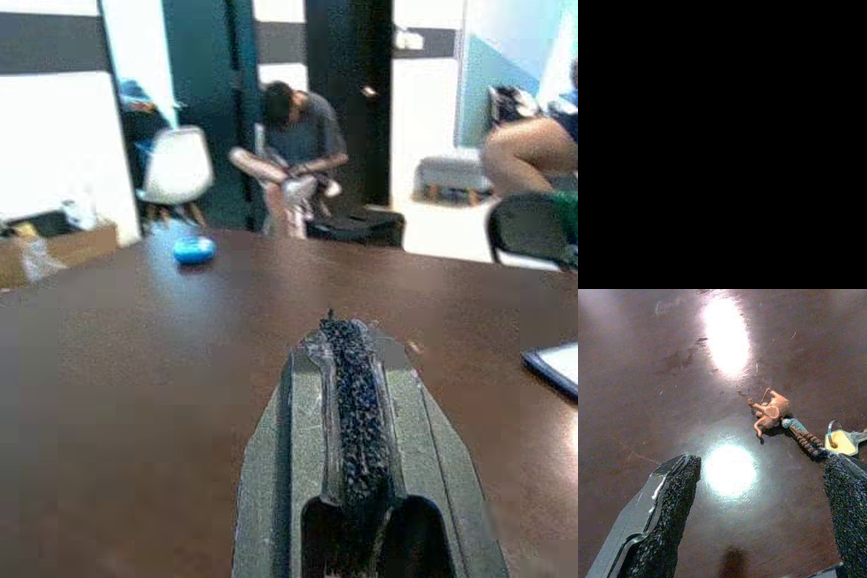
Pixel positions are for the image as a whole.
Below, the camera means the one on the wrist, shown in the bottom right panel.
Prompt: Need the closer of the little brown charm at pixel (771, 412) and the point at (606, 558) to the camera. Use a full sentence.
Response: The nearer to the camera, of the little brown charm at pixel (771, 412) and the point at (606, 558), is the point at (606, 558).

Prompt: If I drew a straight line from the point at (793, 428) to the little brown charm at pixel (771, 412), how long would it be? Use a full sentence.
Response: The distance from the point at (793, 428) to the little brown charm at pixel (771, 412) is 0.8 inches.

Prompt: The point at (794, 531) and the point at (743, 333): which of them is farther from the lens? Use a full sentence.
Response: Looking at the point at (794, 531) and the point at (743, 333), the one further back is the point at (743, 333).

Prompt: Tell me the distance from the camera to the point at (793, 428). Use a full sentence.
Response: The point at (793, 428) is at a depth of 6.9 inches.

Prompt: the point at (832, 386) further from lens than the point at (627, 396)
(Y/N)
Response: N

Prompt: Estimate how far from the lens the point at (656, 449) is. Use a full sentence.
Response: Looking through the camera, the point at (656, 449) is about 7.7 inches away.

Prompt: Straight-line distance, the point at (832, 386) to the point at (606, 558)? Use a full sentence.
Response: The vector from the point at (832, 386) to the point at (606, 558) has a length of 7.6 inches.

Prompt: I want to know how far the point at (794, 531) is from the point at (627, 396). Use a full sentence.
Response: distance from the point at (794, 531) to the point at (627, 396) is roughly 7.4 inches

